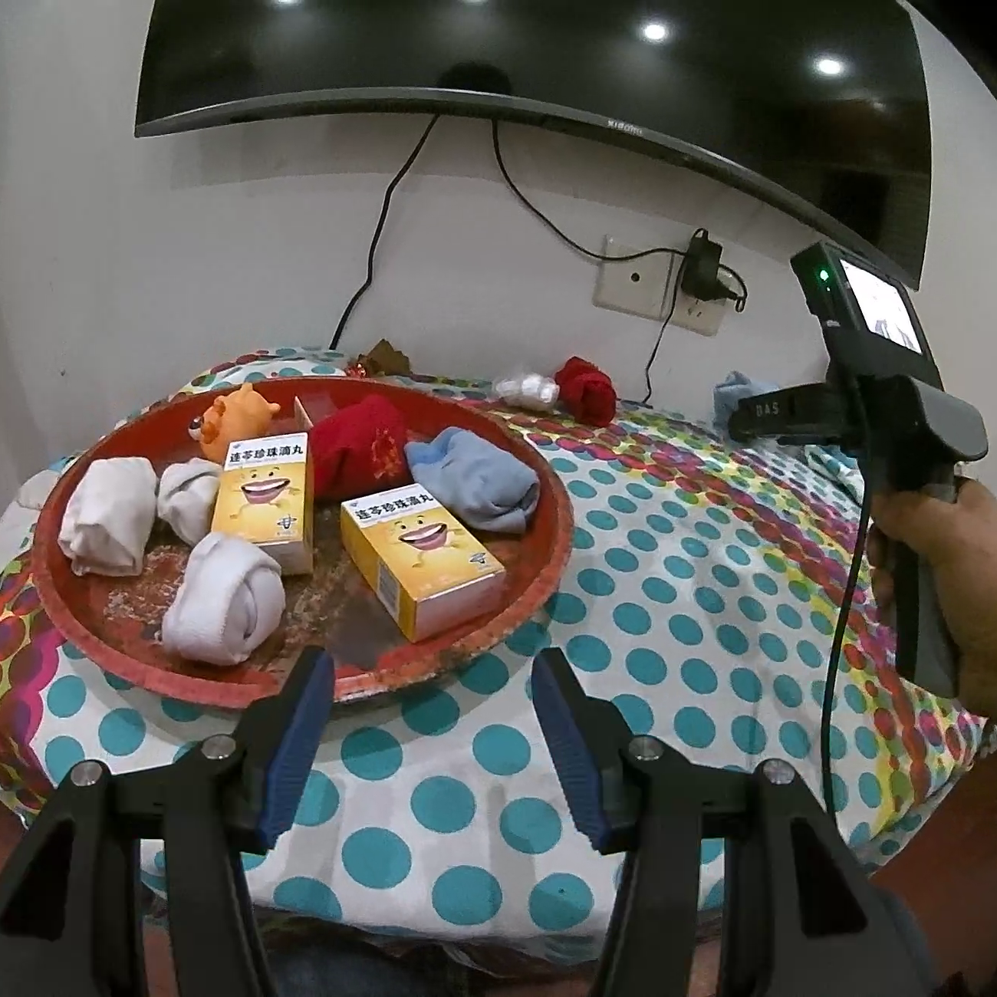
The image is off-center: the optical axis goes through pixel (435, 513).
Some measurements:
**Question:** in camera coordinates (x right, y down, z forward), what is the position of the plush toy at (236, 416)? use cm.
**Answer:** (-13.8, -8.0, 30.9)

